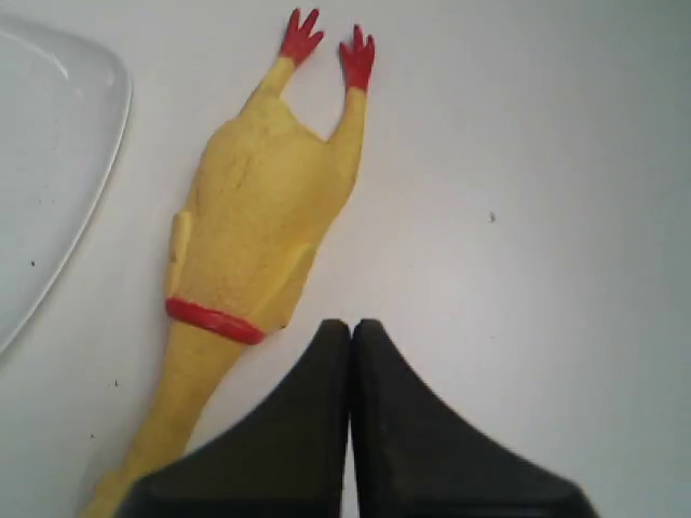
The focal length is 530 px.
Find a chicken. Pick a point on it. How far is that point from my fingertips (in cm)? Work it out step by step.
Where the fingertips would meet: pixel (351, 387), depth ≈ 12.0 cm
Chicken: pixel (272, 183), depth ≈ 26.9 cm
Ahead = object depth - fingertip depth = 26.9 - 12.0 = 14.9 cm
Right of the fingertips ≈ -3.8 cm
Down from the fingertips ≈ -6.1 cm
Distance = √(ahead² + right² + down²) = √(14.9² + (-3.8)² + (-6.1)²) = 16.5 cm
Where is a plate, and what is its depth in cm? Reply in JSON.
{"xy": [66, 86], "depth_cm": 35.7}
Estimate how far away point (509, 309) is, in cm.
32.9
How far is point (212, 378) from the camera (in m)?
0.267
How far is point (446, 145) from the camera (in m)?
0.359
